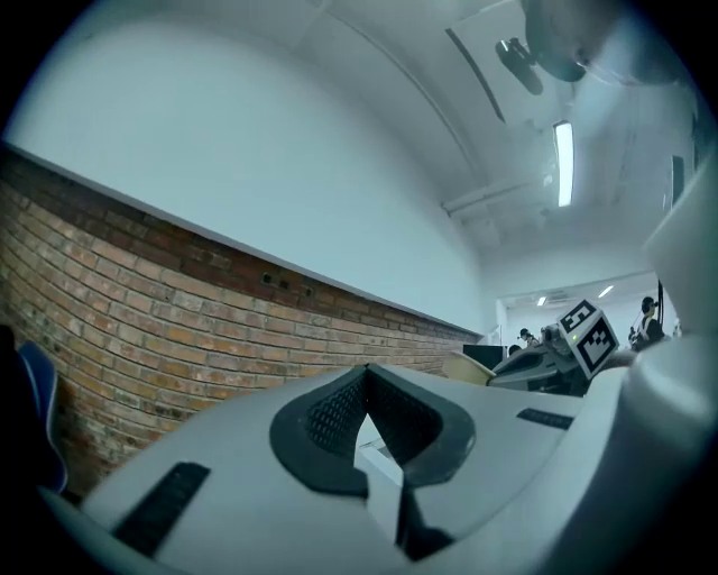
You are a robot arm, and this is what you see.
(1) Would you say pixel (441, 240) sits under 2.1 meters away from the camera? Reply YES or NO.
Solution: YES
(2) distance from camera to pixel (358, 405) (meters)? Answer in a sentence.
Solution: Measured from the camera, pixel (358, 405) is 0.09 meters away.
(3) Estimate how far pixel (441, 240) lies from pixel (405, 272) in the physical scene. Answer in meters. Answer in a sentence.
Solution: Taking depth into account, pixel (405, 272) and pixel (441, 240) are 0.88 meters apart.
(4) How far off is pixel (405, 272) from whoever took this picture (meters)? Answer in a sentence.
Solution: In camera coordinates, pixel (405, 272) has a depth of 1.11 meters.
(5) Order pixel (304, 332) and pixel (424, 151) by distance to the camera: which is closest? Answer in a sentence.
Solution: Checking pixel (304, 332) against pixel (424, 151), the one with less depth is pixel (304, 332).
(6) If I'm looking through this camera, how far away is pixel (427, 251) (meters)? Answer in a sentence.
Solution: From where the picture was taken, pixel (427, 251) is about 1.41 meters away.
(7) How far away does pixel (434, 215) sit from the point where this was shot (meters)? Answer in a sentence.
Solution: In this image, the depth of pixel (434, 215) is roughly 1.68 meters.
